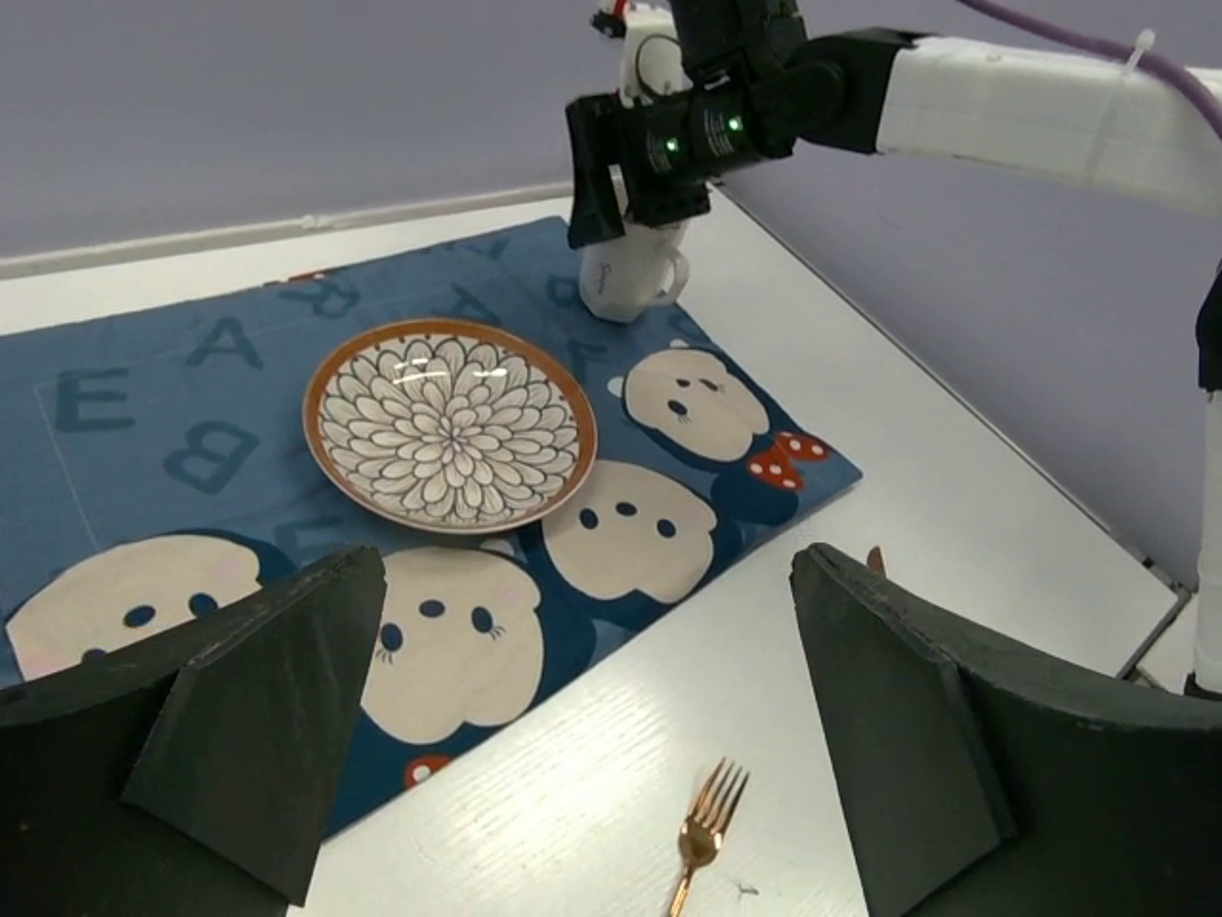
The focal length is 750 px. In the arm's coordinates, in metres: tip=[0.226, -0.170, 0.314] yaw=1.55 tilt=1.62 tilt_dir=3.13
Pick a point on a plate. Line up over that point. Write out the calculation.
Plate: pixel (443, 421)
Where the gripper would land: (445, 902)
Gap right in the image ~ -0.048 m
Gap up in the image ~ 0.316 m
Image right, in the arm's axes = (cos(yaw), sin(yaw)) = (cos(1.55), sin(1.55)) = (0.021, 1.000)
Image up, in the arm's axes = (-sin(yaw), cos(yaw)) = (-1.000, 0.021)
Move = gap right * image right + gap up * image up = -0.048 * (0.021, 1.000) + 0.316 * (-1.000, 0.021) = (-0.317, -0.041) m
New position = tip + move = (0.226, -0.170) + (-0.317, -0.041) = (-0.091, -0.211) m
Length of the move = sqrt((-0.317)**2 + (-0.041)**2) = 0.320 m
Already lined up (within 0.02 m)? 0.320 >= 0.02, so no
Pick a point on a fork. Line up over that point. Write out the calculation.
Fork: pixel (701, 835)
Where the gripper would land: (445, 902)
Gap right in the image ~ 0.140 m
Gap up in the image ~ 0.042 m
Image right, in the arm's axes = (cos(yaw), sin(yaw)) = (cos(1.55), sin(1.55)) = (0.021, 1.000)
Image up, in the arm's axes = (-sin(yaw), cos(yaw)) = (-1.000, 0.021)
Move = gap right * image right + gap up * image up = 0.140 * (0.021, 1.000) + 0.042 * (-1.000, 0.021) = (-0.039, 0.141) m
New position = tip + move = (0.226, -0.170) + (-0.039, 0.141) = (0.187, -0.029) m
Length of the move = sqrt((-0.039)**2 + 0.141**2) = 0.146 m
Already lined up (within 0.02 m)? 0.146 >= 0.02, so no
